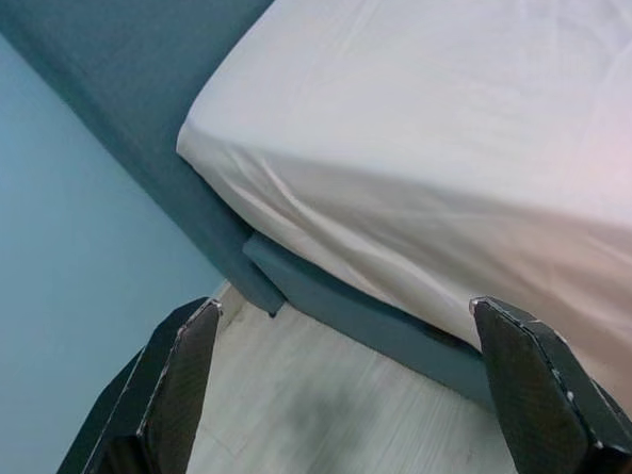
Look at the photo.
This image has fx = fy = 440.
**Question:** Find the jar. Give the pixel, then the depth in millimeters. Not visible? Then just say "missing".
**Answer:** missing

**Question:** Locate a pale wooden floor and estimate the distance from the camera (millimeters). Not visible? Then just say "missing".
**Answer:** <326, 413>, 695 millimetres

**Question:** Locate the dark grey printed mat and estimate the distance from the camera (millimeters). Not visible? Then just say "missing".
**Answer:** missing

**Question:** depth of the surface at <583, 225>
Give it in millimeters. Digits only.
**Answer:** 269

